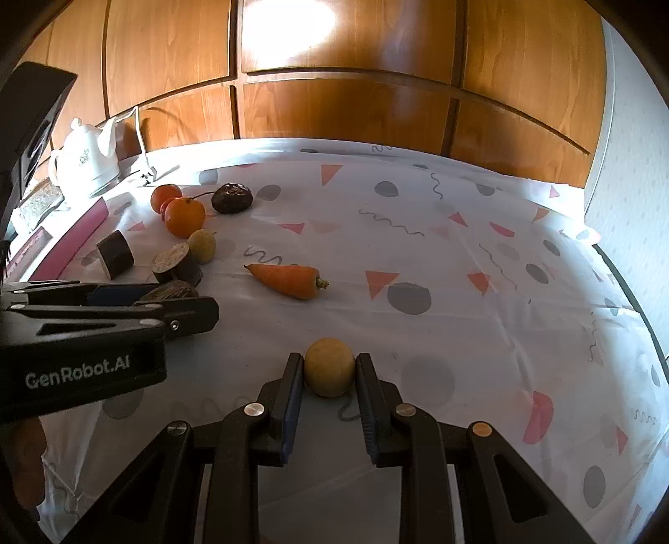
### Tell me how wide the small carrot is.
around 1.8 centimetres

### Estimate, in the real 3D scene, the distance from the small yellow round fruit at (328, 359) to the small carrot at (293, 280).
around 6.2 centimetres

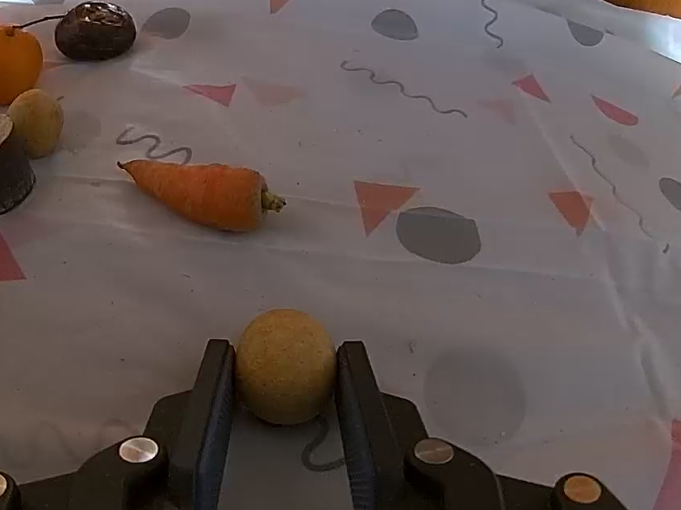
### Estimate, in the real 3D scene, the distance from the small yellow round fruit at (284, 350) to the small carrot at (215, 196).
around 6.2 centimetres

